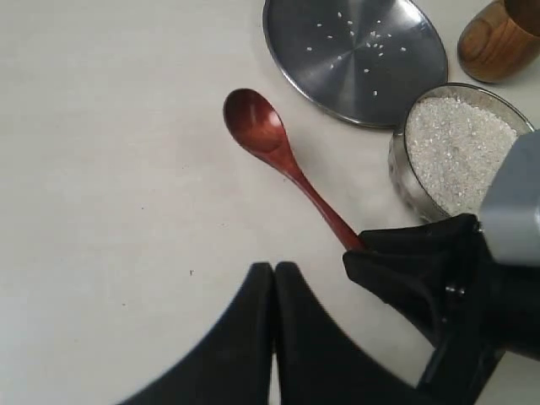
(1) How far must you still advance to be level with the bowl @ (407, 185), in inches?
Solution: The bowl @ (407, 185) lies ahead of the gripper tips, along the gripper axis, by 7.9 in.
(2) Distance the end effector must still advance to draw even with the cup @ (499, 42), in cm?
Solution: Counting only the direction the gripper points, the cup @ (499, 42) is ahead of the jaw tips by 33.0 cm.
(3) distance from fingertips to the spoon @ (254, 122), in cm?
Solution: From the fingertips, the distance to the spoon @ (254, 122) comes to 20.6 cm.
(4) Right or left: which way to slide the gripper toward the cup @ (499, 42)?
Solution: In this image, the cup @ (499, 42) sits on the gripper's right.
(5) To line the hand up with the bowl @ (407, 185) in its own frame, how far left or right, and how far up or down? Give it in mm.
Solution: In the end effector's frame, pointing the fingers straight at the bowl @ (407, 185) calls for a shift of 106 mm right and 42 mm down.
